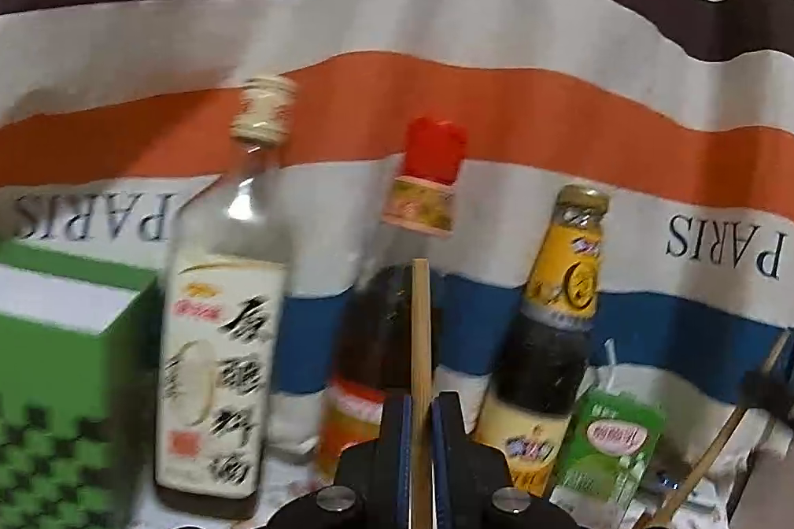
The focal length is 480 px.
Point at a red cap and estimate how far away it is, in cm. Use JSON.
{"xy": [437, 142], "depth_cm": 26.7}
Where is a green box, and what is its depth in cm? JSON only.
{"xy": [12, 427], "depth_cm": 15.5}
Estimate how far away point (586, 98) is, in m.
0.290
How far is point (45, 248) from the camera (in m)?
0.260
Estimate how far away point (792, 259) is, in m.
0.276
